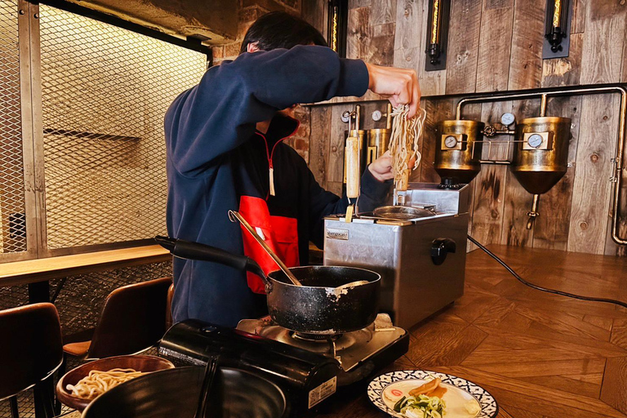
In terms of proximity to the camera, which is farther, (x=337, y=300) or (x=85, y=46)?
(x=85, y=46)

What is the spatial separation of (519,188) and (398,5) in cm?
142

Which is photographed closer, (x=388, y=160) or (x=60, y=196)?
(x=388, y=160)

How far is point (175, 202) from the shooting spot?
3.85 feet

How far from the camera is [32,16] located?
204 cm

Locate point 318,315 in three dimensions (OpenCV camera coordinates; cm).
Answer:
(1, 16, 64)

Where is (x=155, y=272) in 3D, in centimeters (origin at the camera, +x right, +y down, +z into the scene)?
(-110, 44, 295)

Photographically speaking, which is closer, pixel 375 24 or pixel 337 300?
pixel 337 300

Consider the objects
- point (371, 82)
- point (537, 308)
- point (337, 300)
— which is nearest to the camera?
point (337, 300)

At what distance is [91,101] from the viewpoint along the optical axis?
2383mm

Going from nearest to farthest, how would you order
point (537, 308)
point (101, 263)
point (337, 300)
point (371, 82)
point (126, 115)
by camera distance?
1. point (337, 300)
2. point (371, 82)
3. point (537, 308)
4. point (101, 263)
5. point (126, 115)

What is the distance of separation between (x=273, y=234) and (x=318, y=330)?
694 millimetres

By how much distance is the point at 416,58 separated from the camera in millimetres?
2742

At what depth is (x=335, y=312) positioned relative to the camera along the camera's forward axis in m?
0.64

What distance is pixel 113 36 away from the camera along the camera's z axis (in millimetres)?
2410

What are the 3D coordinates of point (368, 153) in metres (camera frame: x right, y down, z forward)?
(0.37, -0.37, 2.81)

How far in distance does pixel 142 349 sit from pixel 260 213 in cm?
105

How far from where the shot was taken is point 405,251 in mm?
870

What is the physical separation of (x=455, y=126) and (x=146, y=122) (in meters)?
1.89

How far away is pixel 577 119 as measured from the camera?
7.75 ft

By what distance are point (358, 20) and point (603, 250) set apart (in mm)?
2111

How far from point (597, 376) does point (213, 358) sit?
670 millimetres

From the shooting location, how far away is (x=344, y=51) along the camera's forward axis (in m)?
3.03
